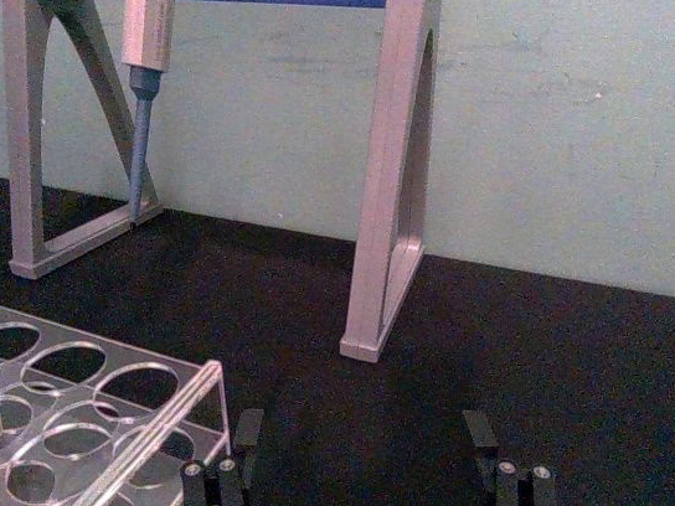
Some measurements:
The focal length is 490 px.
Question: depth from camera for the point at x=274, y=237
Use cm. A rough figure will do.
Answer: Roughly 48 cm from the viewpoint.

Question: What's the range from the camera to the point at x=547, y=195, in cm? A rough figure will do.
Answer: About 41 cm from the camera.

Question: Please verify whether the lens is less than 60 cm from the point at x=36, y=298.
Answer: yep

Question: How far away does the point at x=550, y=461 sit from the point where this was shot, in cm? A rough figure will do.
Answer: Roughly 25 cm.

Question: Not the pixel distance, the real one: how far is the point at x=274, y=237 from the point at x=113, y=107, in cm? A rough figure will do.
Answer: 19 cm

Question: depth from camera for the point at x=494, y=406
Use cm. A rough figure will do.
Answer: Close to 28 cm.

